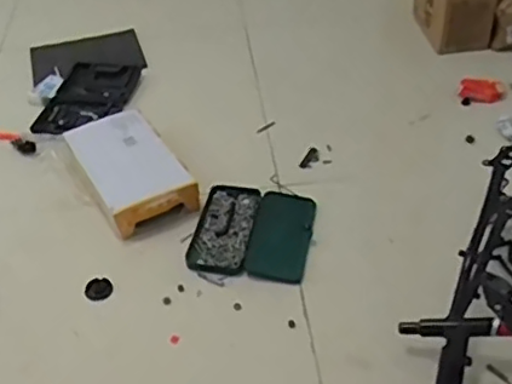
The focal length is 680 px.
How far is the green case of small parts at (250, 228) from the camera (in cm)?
146.3
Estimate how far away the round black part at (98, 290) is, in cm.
137.0
